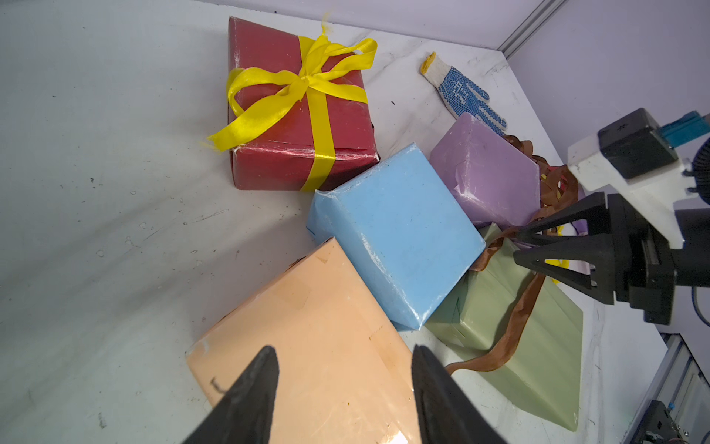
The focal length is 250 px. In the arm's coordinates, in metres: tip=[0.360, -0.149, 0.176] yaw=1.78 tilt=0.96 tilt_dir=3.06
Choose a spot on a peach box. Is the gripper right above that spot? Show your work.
Peach box: at (315, 345)
Where the gripper would land: (299, 352)
Gap right in the image ≈ 0.011 m
Gap up in the image ≈ 0.005 m
Image right, in the arm's axes = (cos(yaw), sin(yaw)) = (cos(1.78), sin(1.78)) = (-0.208, 0.978)
Image up, in the arm's axes = (-sin(yaw), cos(yaw)) = (-0.978, -0.208)
Move = gap right × image right + gap up × image up = 0.011 × (-0.208, 0.978) + 0.005 × (-0.978, -0.208) = (-0.007, 0.010) m
Target = tip + move = (0.360, -0.149) + (-0.007, 0.010) = (0.353, -0.139) m
Distance to move = √((-0.007)² + 0.010²) = 0.012 m
Lined up (within 0.02 m)? 0.012 < 0.02, so yes
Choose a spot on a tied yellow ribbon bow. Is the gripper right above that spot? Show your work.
Tied yellow ribbon bow: at (303, 83)
Where the gripper would land: (299, 352)
Gap right in the image ≈ -0.020 m
Gap up in the image ≈ 0.206 m
Image right, in the arm's axes = (cos(yaw), sin(yaw)) = (cos(1.78), sin(1.78)) = (-0.208, 0.978)
Image up, in the arm's axes = (-sin(yaw), cos(yaw)) = (-0.978, -0.208)
Move = gap right × image right + gap up × image up = -0.020 × (-0.208, 0.978) + 0.206 × (-0.978, -0.208) = (-0.197, -0.062) m
Target = tip + move = (0.360, -0.149) + (-0.197, -0.062) = (0.163, -0.211) m
Distance to move = √((-0.197)² + (-0.062)²) = 0.207 m
Lined up (within 0.02 m)? 0.207 ≥ 0.02, so no
